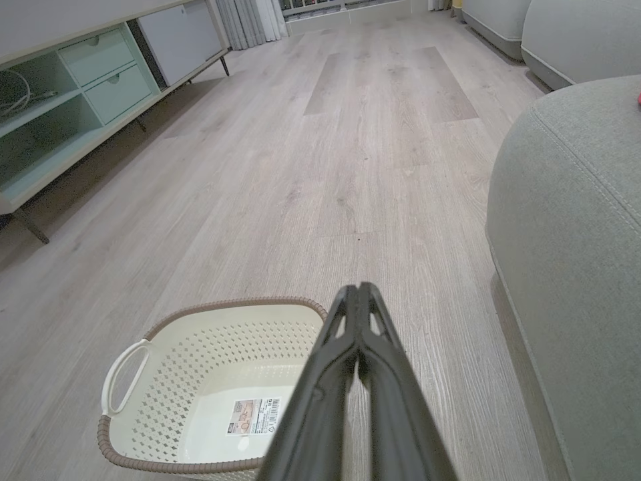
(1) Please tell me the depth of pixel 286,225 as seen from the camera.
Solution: around 951 mm
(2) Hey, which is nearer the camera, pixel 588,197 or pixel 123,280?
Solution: pixel 588,197
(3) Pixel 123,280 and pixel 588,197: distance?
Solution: around 1022 mm
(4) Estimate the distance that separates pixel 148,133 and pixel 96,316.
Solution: around 1391 mm
